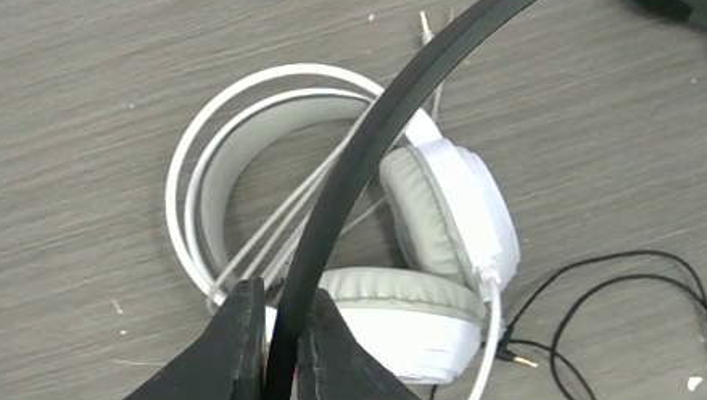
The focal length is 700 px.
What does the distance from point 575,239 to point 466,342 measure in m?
0.14

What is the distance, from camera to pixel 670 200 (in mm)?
477

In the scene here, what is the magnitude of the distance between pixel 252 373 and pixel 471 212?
0.29 metres

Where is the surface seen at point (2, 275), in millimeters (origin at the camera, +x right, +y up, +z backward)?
(-243, -52, -460)

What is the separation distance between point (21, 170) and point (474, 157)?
1.039ft

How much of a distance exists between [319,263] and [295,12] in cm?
42.7

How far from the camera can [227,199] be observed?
47.5cm

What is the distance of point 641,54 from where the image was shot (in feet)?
1.66

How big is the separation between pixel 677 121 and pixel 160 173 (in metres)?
0.35

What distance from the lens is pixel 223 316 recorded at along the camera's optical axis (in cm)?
11.8

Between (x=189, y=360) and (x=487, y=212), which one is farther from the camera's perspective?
(x=487, y=212)

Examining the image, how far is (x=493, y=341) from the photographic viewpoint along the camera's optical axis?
0.34m

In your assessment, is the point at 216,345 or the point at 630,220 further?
the point at 630,220

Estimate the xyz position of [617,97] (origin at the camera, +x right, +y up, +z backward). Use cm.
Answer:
(18.0, 7.0, -49.6)

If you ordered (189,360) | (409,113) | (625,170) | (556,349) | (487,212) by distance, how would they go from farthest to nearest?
(625,170)
(556,349)
(487,212)
(409,113)
(189,360)

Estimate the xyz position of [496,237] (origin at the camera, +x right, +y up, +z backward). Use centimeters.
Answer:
(7.5, -2.0, -37.6)

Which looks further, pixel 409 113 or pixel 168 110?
pixel 168 110

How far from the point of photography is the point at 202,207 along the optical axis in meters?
0.43

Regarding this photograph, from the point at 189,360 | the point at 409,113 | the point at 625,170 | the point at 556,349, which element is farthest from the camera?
the point at 625,170

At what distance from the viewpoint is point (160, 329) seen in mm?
451

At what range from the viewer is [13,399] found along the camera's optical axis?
0.44 metres

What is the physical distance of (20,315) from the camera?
0.45 metres

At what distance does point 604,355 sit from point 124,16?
0.41m
